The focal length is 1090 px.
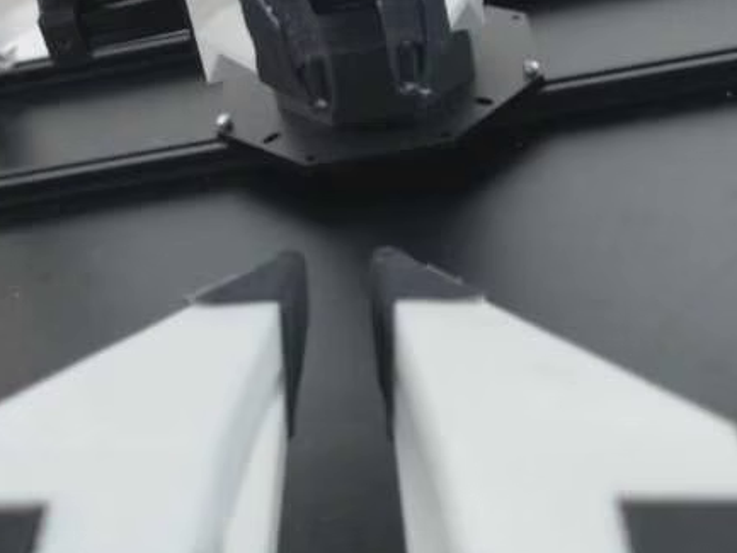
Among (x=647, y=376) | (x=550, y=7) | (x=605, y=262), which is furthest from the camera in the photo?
(x=550, y=7)

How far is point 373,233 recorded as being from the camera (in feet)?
1.913

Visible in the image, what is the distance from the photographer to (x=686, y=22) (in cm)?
71.9

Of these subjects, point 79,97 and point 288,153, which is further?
point 79,97

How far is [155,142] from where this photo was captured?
0.730 m

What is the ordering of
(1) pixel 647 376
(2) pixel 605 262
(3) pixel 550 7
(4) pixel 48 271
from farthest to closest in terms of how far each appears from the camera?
(3) pixel 550 7 → (4) pixel 48 271 → (2) pixel 605 262 → (1) pixel 647 376

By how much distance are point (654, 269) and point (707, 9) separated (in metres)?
0.292

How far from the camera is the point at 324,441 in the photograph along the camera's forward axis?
1.509 ft

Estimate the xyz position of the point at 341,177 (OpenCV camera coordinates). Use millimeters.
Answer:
(-16, -58, 639)

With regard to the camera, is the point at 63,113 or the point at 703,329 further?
the point at 63,113

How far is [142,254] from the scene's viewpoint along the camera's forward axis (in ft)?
2.008

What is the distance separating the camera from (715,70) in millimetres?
638

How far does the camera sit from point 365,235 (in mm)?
583

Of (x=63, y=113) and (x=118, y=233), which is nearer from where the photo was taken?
(x=118, y=233)

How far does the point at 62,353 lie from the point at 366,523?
0.691 feet

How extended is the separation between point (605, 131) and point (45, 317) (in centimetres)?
32.9

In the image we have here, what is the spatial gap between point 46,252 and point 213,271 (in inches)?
4.70

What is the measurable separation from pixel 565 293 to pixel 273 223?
0.592 ft

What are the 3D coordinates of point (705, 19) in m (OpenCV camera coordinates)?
(0.220, -0.168, 0.719)

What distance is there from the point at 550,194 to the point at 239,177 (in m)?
0.195

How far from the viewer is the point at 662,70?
64.0 centimetres

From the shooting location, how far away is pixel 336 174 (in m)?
0.641

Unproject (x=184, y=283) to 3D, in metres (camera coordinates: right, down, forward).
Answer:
(-0.099, 0.004, 0.579)
